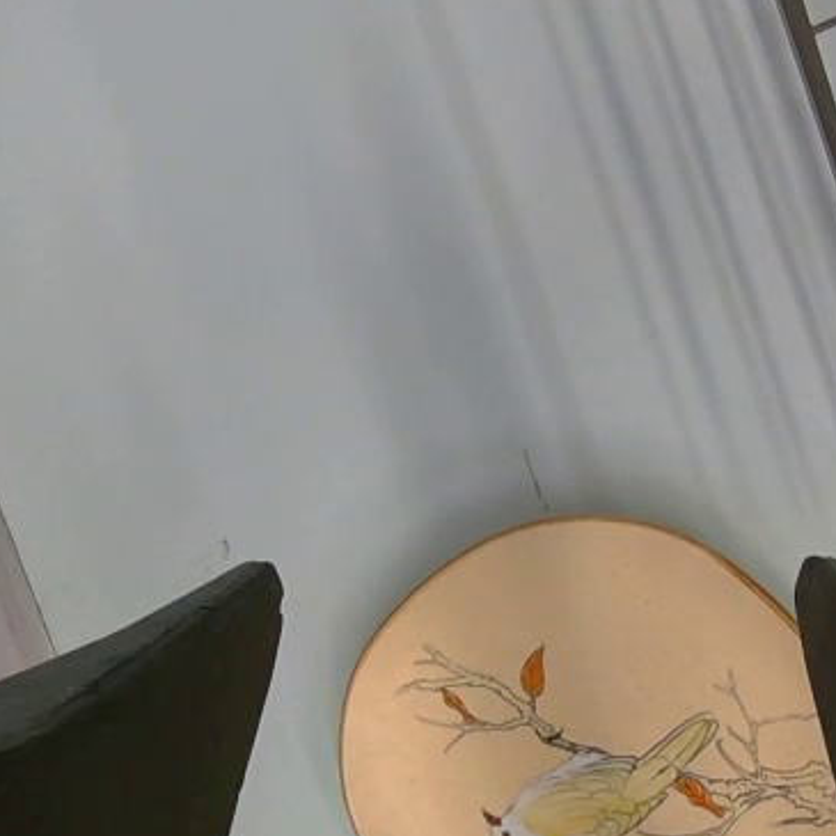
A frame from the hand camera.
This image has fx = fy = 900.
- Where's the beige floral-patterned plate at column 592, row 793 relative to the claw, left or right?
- Relative to my fingers, the beige floral-patterned plate at column 592, row 793 is on my right.
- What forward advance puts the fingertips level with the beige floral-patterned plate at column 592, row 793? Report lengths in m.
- Only counting the approach direction, the beige floral-patterned plate at column 592, row 793 is forward of the fingertip plane by 0.045 meters.
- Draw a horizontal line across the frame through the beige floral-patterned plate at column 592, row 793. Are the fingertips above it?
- Yes.
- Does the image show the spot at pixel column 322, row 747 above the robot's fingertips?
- No.
